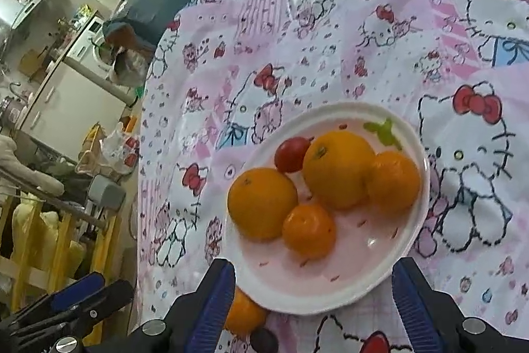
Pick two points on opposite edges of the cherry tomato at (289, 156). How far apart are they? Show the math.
Real span: about 3.4 cm
Endpoints: (284, 172), (296, 136)
Apparent span = sqrt((296 - 284)^2 + (172 - 136)^2) = 38 px
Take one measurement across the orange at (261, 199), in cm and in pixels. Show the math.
Real span: about 6.5 cm
Endpoints: (243, 235), (276, 170)
Apparent span = sqrt((276 - 243)^2 + (235 - 170)^2) = 73 px
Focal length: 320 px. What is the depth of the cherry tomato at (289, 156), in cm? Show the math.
Distance from the camera = focal length * real span / apparent span = 320 * 3.4 / 38 = 28.6 cm
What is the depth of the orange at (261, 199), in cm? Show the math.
Distance from the camera = focal length * real span / apparent span = 320 * 6.5 / 73 = 28.5 cm
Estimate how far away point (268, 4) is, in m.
0.48
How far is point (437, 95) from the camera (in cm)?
25.2
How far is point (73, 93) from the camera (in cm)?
195.3
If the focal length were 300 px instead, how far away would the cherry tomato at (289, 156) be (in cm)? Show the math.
Distance from the camera = focal length * real span / apparent span = 300 * 3.4 / 38 = 26.8 cm
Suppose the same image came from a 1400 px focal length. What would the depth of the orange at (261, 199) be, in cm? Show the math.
Distance from the camera = focal length * real span / apparent span = 1400 * 6.5 / 73 = 124.7 cm
